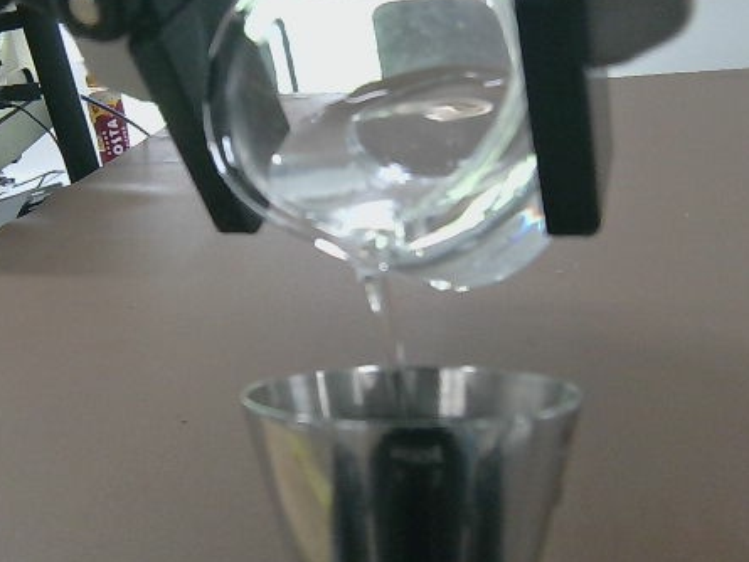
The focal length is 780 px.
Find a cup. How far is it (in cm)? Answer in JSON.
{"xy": [414, 477], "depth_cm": 9.0}
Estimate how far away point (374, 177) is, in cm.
13.4
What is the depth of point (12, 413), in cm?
48.9
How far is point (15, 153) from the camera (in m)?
0.959
